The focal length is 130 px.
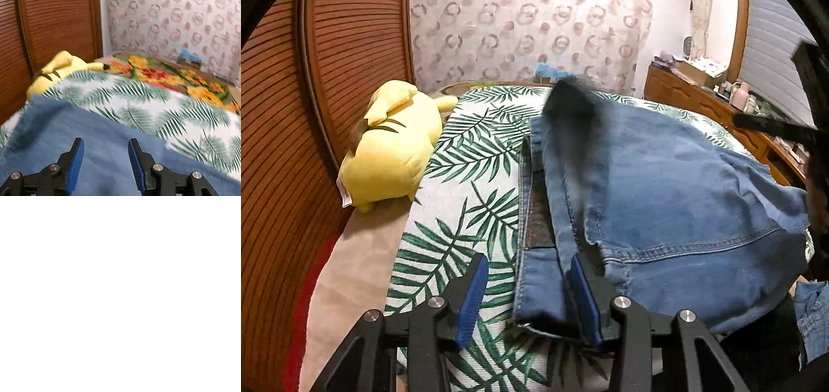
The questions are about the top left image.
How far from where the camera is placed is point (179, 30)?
1547 millimetres

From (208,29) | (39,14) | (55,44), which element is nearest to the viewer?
(39,14)

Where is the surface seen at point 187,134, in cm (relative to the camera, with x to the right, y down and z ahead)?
(14.9, 7.5, 28.0)

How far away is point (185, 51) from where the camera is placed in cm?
164.6

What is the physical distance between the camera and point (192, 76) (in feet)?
3.75

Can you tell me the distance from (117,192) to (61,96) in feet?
1.01

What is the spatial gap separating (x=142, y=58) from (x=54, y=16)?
2.855 ft

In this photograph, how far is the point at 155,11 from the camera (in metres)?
1.55

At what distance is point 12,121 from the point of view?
0.30 metres

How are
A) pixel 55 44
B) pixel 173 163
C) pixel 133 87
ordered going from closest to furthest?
pixel 173 163
pixel 133 87
pixel 55 44

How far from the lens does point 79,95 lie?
1.277 feet

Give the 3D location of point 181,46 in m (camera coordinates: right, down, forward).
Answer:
(0.800, -0.678, 1.637)

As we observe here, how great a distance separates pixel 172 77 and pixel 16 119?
3.421 ft

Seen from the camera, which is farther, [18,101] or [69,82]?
[18,101]

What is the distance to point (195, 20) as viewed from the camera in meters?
1.38

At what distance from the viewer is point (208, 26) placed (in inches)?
52.43

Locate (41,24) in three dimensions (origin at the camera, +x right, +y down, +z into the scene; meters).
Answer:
(-0.518, -0.529, 0.778)

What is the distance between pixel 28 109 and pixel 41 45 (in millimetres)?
728

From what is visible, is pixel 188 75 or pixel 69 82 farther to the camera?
pixel 188 75

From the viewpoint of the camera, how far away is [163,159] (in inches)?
8.99

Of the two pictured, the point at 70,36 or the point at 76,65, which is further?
the point at 70,36

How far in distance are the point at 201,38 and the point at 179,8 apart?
1.504 ft

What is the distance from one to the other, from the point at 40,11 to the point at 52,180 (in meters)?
1.05
